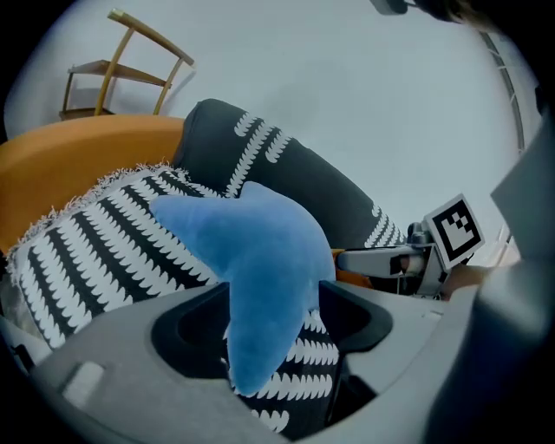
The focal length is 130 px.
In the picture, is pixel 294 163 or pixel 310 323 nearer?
pixel 310 323

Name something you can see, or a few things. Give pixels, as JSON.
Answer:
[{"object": "wooden rack", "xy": [120, 69]}, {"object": "pillow", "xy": [252, 252]}]

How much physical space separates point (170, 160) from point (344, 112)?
651mm

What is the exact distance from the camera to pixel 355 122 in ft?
1.299

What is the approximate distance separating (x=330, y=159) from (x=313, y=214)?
0.218 meters

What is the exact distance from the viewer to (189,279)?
181mm

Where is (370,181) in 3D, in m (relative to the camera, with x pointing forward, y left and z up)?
(0.470, -0.390, 0.165)

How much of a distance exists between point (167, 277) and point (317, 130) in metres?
0.582

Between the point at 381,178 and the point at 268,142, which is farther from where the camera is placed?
the point at 381,178

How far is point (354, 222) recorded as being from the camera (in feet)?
1.502

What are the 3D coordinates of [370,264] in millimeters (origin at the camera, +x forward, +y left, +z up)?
(120, -100, -46)

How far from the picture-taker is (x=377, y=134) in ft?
1.338

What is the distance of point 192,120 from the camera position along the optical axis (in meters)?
0.325

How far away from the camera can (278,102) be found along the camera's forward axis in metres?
0.372

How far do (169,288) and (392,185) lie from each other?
2.637ft

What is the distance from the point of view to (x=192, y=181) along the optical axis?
0.411 meters

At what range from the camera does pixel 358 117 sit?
0.388 m

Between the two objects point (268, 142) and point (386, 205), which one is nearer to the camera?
point (268, 142)
